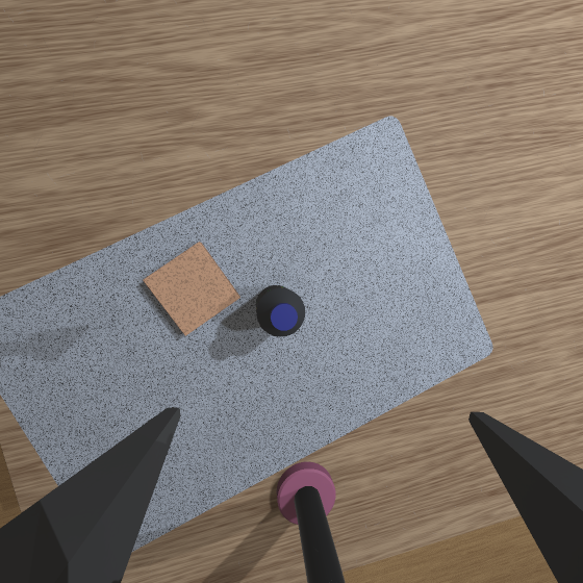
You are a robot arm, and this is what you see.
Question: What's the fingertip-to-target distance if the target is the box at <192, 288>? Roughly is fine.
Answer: 37 cm

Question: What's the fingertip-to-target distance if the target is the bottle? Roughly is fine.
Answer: 25 cm

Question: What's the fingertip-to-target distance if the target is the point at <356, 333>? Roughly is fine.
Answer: 40 cm

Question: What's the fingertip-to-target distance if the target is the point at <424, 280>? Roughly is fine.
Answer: 45 cm

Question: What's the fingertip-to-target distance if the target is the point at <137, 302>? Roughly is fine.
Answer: 42 cm

